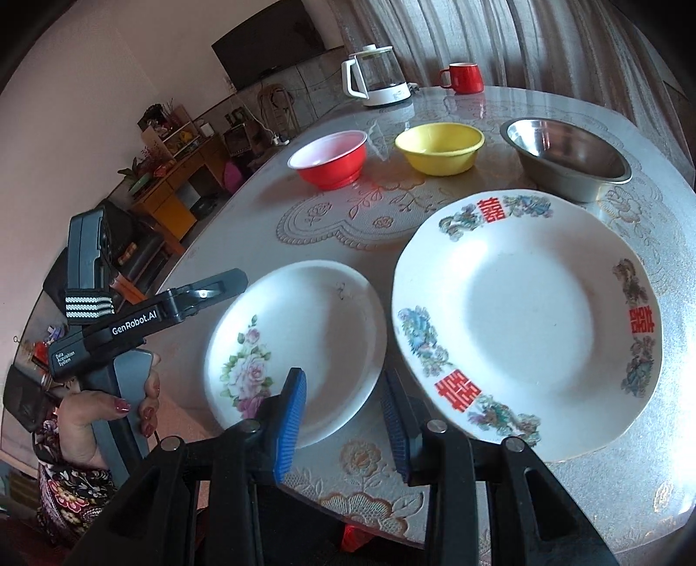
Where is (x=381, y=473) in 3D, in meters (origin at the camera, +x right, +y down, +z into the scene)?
(0.024, 0.105, 0.141)

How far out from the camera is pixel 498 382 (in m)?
0.143

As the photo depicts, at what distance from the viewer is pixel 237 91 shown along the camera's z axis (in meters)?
1.787

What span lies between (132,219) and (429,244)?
2.900m

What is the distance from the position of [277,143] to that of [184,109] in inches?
59.59

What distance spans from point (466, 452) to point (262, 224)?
0.369m

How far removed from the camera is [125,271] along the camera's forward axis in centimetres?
183.0

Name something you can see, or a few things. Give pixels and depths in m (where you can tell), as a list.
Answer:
- red bowl (331, 159)
- rose plate (300, 335): 0.216 m
- round dining table (513, 105): 0.387 m
- larger double-happiness plate (527, 322): 0.157 m

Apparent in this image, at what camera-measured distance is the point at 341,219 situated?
0.301 m

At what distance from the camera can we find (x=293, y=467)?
0.528ft

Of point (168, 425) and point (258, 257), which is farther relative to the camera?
point (258, 257)

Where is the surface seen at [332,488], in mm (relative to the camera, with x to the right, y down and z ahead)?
(-7, 120, 144)

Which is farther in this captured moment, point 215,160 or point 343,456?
point 215,160

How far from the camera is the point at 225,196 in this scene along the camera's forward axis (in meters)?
2.657

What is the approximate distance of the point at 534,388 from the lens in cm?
13.1

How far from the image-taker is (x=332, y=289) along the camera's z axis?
222mm

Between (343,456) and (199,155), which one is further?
(199,155)

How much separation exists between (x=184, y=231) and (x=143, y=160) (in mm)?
997
